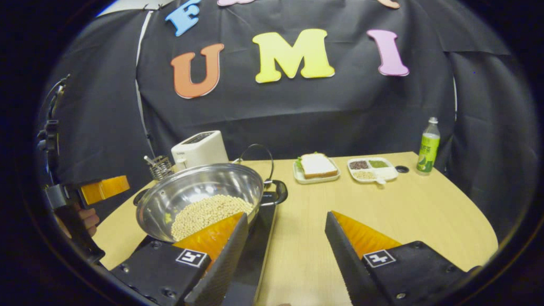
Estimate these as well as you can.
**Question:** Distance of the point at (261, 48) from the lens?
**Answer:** The point at (261, 48) sits about 0.672 metres away.

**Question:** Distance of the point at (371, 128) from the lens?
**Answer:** The point at (371, 128) sits about 0.703 metres away.

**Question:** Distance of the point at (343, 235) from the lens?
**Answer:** The point at (343, 235) sits about 0.095 metres away.

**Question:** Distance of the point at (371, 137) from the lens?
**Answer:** The point at (371, 137) sits about 0.721 metres away.

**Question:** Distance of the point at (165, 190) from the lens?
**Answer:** The point at (165, 190) sits about 0.345 metres away.

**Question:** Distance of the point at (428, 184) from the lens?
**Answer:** The point at (428, 184) sits about 0.350 metres away.

